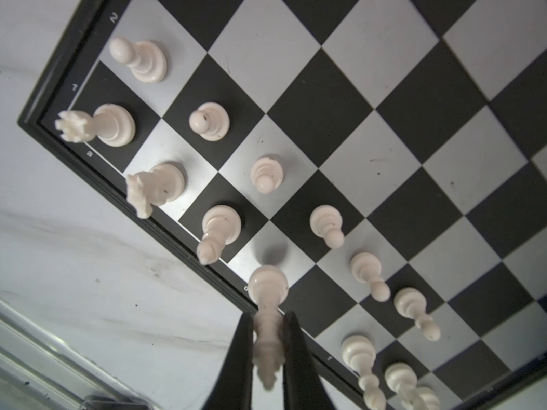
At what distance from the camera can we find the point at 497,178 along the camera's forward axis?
4.61 inches

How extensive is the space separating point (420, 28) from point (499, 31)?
0.03 m

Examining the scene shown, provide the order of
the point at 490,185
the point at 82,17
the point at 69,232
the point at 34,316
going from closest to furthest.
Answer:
1. the point at 82,17
2. the point at 490,185
3. the point at 69,232
4. the point at 34,316

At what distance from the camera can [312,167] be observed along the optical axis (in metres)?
0.11

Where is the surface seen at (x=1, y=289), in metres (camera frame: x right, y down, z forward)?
(-0.196, 0.057, 0.161)

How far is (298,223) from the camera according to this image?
12.3cm

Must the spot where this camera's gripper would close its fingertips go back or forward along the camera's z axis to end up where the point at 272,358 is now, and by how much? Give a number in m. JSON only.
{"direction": "back", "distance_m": 0.019}

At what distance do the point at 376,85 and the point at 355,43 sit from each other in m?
0.02

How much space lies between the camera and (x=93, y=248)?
15.1 cm

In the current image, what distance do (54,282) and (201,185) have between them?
139 millimetres

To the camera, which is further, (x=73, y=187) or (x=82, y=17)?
(x=73, y=187)

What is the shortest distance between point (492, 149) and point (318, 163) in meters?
0.08

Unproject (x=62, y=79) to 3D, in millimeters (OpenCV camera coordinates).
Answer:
(-99, -55, 101)

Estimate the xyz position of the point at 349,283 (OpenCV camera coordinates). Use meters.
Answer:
(0.043, 0.041, 0.134)

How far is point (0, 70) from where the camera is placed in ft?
0.38

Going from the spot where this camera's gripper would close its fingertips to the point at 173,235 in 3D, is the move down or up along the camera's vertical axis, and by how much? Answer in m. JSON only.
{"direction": "up", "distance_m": 0.031}

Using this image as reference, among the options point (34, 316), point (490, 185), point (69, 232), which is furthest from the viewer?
point (34, 316)

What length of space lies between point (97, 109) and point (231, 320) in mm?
145

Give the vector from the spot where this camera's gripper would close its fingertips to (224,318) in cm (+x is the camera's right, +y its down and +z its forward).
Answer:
(-3.1, 3.0, 7.1)

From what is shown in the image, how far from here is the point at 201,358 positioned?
0.590 ft

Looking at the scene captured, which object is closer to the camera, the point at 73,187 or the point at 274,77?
the point at 274,77

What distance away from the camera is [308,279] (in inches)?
5.26

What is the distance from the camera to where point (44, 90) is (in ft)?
0.33

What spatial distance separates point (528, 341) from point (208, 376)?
21.5cm

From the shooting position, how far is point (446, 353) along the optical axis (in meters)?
0.15

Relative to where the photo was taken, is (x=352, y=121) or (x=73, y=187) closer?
(x=352, y=121)

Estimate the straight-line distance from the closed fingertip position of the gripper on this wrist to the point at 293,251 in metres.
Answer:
0.04
